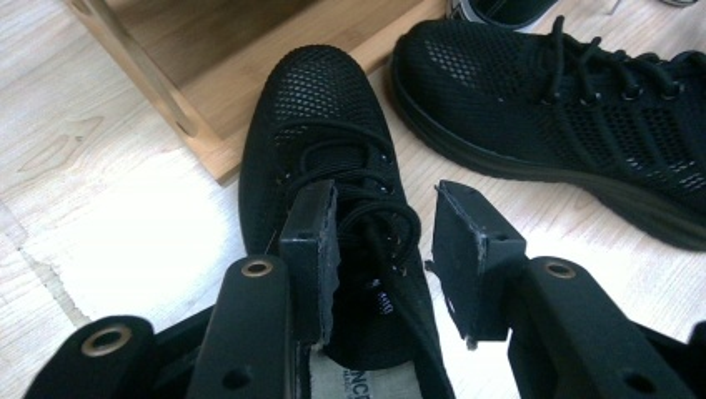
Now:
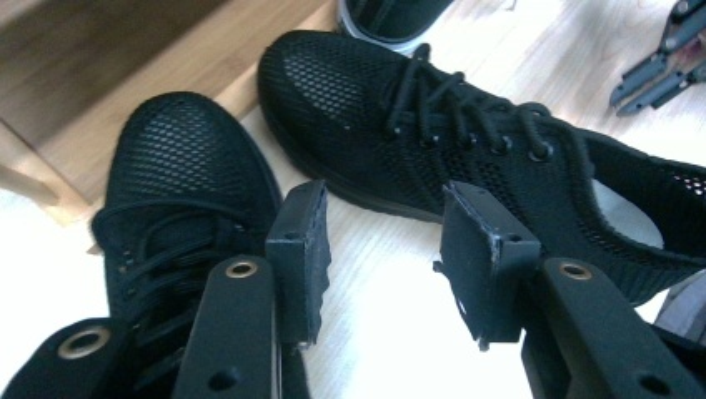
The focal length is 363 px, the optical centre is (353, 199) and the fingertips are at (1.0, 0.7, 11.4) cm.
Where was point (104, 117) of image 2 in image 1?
[237, 68]
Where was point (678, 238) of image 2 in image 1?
out of view
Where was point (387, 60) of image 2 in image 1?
[523, 37]
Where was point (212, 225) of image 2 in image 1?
[362, 152]
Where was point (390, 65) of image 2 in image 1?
[529, 40]
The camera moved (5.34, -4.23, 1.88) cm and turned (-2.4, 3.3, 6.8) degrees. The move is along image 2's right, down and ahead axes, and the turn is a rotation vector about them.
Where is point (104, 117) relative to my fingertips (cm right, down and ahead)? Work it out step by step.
Match in image 1: (237, 68)
Lens distortion: small
Without the rotation = (237, 68) rotated by (2.4, -3.3, -6.8) degrees = (195, 64)
Shift in x = 195 − 104 = 91 px
Pixels from centre = 195 − 353 = -158 px
Depth = (focal length × move right − pixels from centre × move ahead) / shift = (363 × 5.34 − (-158) × 1.88) / 91 = (1938.42 − (-297.04)) / 91 = 2235.46 / 91 = 24.6 cm
Right of the camera ≈ -17.1 cm
Down from the camera ≈ -5.7 cm
From the fingertips = (right, down, depth) − fingertips = (-17.1, -5.7, 24.6) − (1.0, 0.7, 11.4) = (-18.1, -6.4, 13.2) cm
If I closed now, would that point be between the fingertips? no
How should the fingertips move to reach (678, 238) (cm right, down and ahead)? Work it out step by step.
Match in image 1: out of view, so can't triangulate
Depth by eye ≈ 17.9 cm
Right of the camera ≈ 16.2 cm
Down from the camera ≈ 1.9 cm
From the fingertips = (right, down, depth) − fingertips = (16.2, 1.9, 17.9) − (1.0, 0.7, 11.4) = (15.2, 1.2, 6.5) cm
If I closed now, would that point be between the fingertips? no
